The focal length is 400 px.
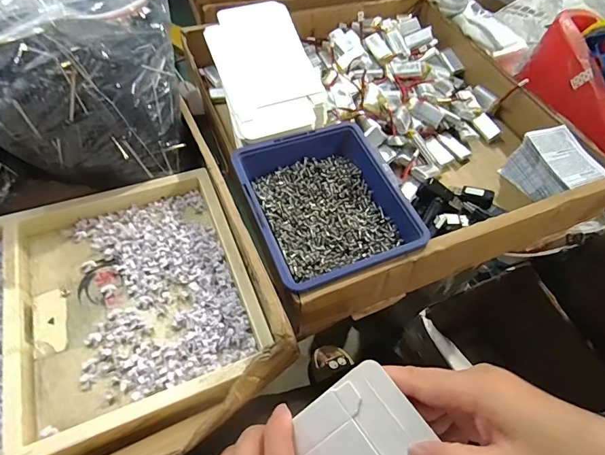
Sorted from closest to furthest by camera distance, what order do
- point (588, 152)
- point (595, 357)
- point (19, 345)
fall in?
point (19, 345) → point (588, 152) → point (595, 357)

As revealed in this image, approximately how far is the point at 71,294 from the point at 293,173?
0.671ft

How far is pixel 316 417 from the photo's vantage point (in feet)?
0.794

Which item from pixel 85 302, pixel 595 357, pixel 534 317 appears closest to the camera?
pixel 85 302

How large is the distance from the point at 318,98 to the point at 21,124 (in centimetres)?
24.0

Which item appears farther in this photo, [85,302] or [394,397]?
[85,302]

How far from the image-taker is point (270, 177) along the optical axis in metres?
0.359

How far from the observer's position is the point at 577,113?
0.424 meters

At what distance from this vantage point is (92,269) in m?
0.334

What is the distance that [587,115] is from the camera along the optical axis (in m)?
0.413

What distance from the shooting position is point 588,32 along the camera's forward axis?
0.426 m

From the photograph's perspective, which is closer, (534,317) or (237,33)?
(237,33)

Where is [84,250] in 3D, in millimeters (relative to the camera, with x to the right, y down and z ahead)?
(-182, 19, 342)

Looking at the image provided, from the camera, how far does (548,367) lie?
0.826m

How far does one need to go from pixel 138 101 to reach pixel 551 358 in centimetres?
89.0

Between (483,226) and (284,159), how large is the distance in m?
0.179

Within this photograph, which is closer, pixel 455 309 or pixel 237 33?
pixel 237 33

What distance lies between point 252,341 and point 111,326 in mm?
106

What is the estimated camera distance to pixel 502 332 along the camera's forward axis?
0.926m

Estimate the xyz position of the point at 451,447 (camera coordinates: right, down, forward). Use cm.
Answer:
(7.7, 11.2, 20.5)

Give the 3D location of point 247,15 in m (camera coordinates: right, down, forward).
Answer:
(-0.059, -0.229, 0.428)

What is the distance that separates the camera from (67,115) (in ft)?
1.024

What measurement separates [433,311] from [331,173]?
86.3 cm
